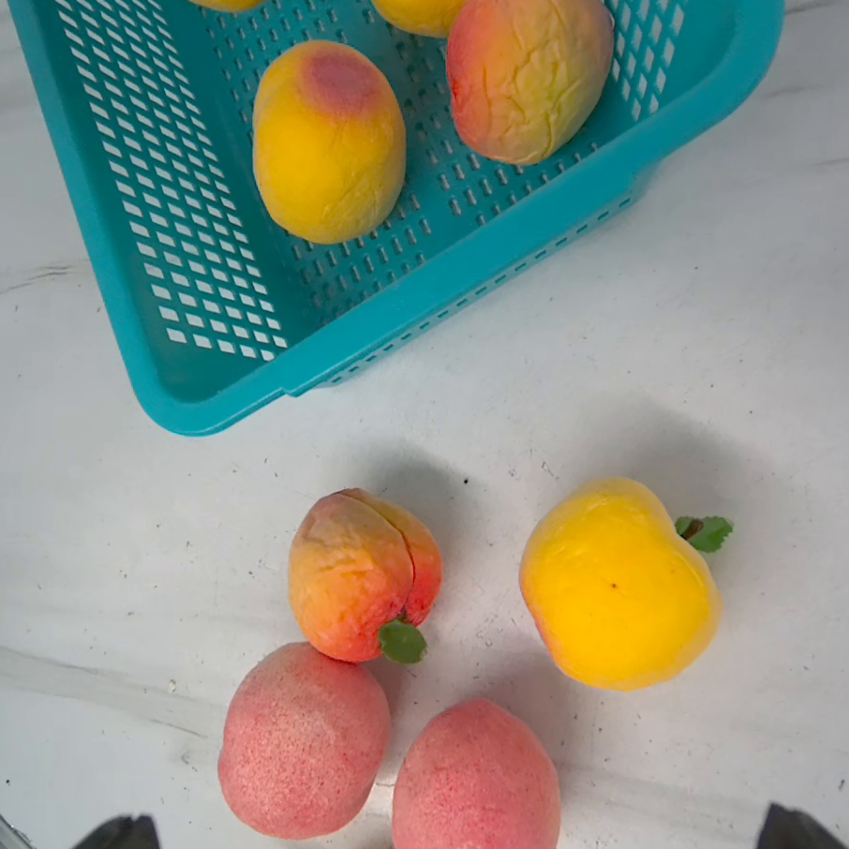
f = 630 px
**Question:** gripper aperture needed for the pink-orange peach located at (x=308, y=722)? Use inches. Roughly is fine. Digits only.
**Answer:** 3

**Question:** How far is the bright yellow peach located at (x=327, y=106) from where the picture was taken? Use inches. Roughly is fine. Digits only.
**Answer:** 11

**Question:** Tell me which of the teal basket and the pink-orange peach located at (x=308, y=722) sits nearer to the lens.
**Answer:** pink-orange peach

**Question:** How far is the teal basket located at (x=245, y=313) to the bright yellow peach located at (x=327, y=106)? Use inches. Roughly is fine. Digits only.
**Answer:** 4

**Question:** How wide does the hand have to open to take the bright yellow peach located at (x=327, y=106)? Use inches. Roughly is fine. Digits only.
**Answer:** 3

